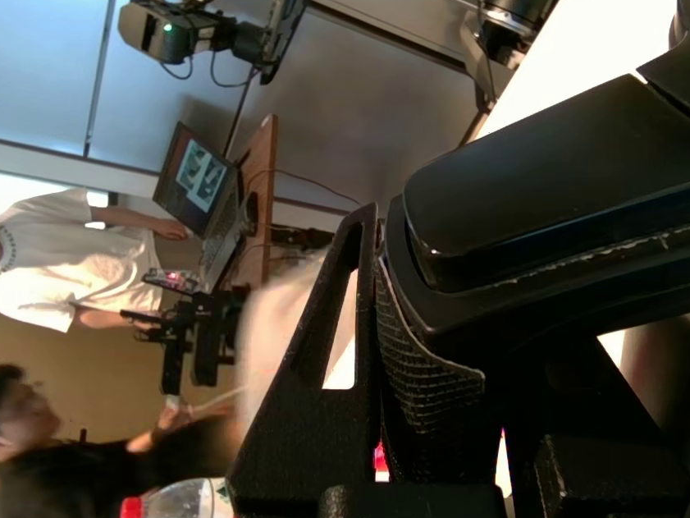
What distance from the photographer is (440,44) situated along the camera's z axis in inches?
64.46

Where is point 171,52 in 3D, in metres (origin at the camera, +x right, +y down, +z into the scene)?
(-0.308, -0.367, 0.959)

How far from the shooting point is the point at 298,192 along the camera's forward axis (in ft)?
6.06

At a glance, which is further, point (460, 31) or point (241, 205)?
point (460, 31)

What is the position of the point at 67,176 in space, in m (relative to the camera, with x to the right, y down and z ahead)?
(-0.819, -0.247, 1.628)

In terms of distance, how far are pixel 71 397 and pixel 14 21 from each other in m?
1.56

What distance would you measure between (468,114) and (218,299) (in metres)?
1.09

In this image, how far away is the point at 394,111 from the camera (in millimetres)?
1737

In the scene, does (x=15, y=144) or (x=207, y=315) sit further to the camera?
(x=15, y=144)

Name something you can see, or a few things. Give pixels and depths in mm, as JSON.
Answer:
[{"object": "red-capped bottle", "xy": [175, 508], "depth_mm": 610}]

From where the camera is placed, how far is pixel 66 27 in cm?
134.8

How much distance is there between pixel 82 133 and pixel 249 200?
2.026ft

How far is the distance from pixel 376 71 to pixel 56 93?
2.927 feet

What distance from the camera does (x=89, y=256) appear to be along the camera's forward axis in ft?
5.33

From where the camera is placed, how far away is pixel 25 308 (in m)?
1.61

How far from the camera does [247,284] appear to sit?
122.8 centimetres

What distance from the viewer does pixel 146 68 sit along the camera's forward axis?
57.52 inches
